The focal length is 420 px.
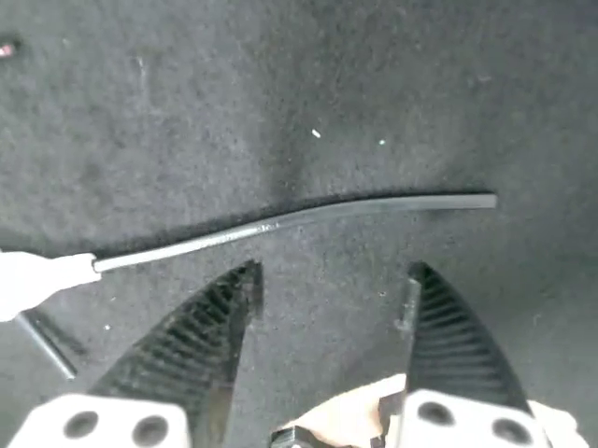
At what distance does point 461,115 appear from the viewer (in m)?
0.113

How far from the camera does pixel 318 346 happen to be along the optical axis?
0.158 meters

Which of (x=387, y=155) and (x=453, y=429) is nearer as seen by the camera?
(x=453, y=429)

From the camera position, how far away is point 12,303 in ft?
0.494

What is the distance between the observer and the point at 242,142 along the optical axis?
11.8 centimetres

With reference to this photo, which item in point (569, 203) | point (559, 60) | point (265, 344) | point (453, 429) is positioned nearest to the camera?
point (453, 429)

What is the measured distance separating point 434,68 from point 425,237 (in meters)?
0.050

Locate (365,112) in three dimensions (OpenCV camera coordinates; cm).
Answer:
(1.5, -3.0, 11.3)

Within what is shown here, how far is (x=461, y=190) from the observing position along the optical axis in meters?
0.124

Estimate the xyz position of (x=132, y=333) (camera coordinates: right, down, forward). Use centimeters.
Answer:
(-6.5, 4.0, 15.6)

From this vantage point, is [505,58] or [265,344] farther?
[265,344]

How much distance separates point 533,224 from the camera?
129 millimetres

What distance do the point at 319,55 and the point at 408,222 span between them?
0.183 feet

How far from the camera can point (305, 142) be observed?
0.117m

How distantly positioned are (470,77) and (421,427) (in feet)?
0.273

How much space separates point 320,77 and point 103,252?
0.295 feet

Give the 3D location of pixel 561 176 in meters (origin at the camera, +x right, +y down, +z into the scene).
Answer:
(0.072, -0.014, 0.121)

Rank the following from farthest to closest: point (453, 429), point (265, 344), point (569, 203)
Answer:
point (265, 344), point (569, 203), point (453, 429)

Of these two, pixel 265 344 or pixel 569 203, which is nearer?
pixel 569 203

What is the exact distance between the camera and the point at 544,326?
150mm

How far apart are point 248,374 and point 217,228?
6.7 centimetres

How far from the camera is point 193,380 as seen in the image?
0.276 feet

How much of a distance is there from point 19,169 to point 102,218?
0.087 ft
